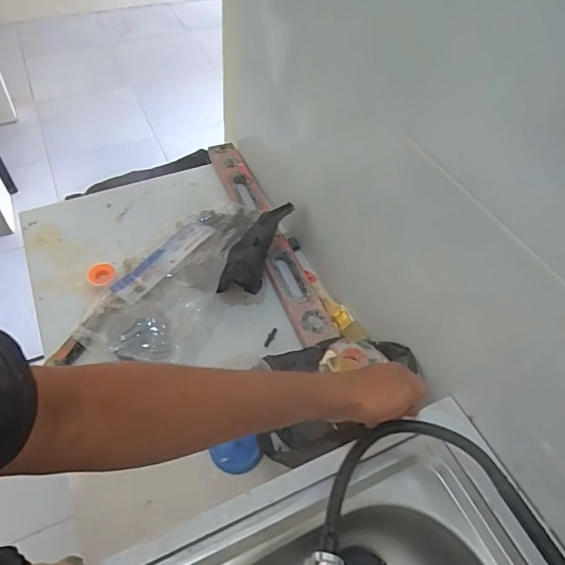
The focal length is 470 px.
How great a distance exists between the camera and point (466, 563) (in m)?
0.553

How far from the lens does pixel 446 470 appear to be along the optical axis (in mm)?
570

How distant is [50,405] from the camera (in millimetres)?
342

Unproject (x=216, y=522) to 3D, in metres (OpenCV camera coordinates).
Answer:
(-0.072, 0.257, 0.519)

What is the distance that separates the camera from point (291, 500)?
1.777 ft

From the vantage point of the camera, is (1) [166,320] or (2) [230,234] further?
(2) [230,234]

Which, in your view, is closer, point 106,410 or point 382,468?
point 106,410

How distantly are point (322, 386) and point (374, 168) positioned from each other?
86.5 cm

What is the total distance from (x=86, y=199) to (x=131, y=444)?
716 millimetres

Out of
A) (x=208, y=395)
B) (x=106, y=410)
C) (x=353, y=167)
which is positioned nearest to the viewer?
(x=106, y=410)

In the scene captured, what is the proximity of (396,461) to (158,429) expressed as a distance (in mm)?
323

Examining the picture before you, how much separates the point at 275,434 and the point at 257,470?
5.4 cm

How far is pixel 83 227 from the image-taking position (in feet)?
3.078

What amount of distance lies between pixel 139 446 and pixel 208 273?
0.417m

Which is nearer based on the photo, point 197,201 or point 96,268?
point 96,268

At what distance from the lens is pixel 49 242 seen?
2.989 feet

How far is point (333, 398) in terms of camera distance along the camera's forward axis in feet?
1.495

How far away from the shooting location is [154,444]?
392mm

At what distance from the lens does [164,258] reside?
82.8cm

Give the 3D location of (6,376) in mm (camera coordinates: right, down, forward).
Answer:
(-184, 62, 306)

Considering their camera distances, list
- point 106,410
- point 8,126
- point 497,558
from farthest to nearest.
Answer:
point 8,126 → point 497,558 → point 106,410

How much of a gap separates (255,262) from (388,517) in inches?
16.03

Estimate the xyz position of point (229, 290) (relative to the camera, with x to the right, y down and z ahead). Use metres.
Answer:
(-0.098, 0.014, 0.850)
